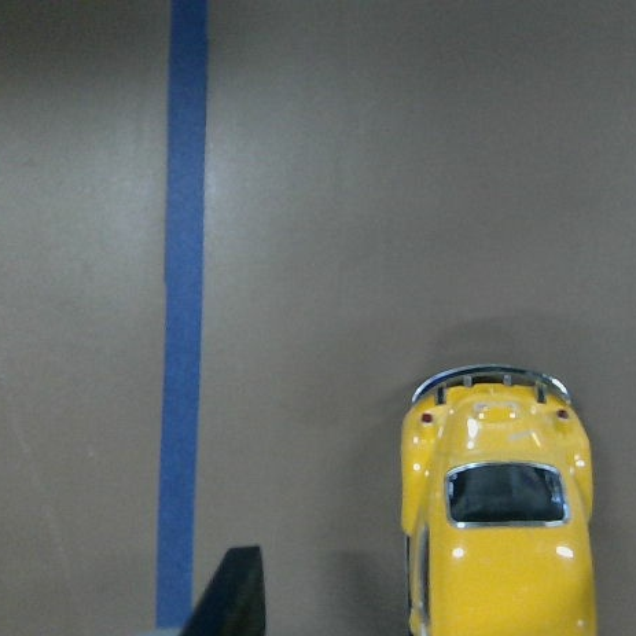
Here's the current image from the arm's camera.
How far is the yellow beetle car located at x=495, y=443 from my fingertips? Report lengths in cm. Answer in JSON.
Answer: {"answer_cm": 3.3}
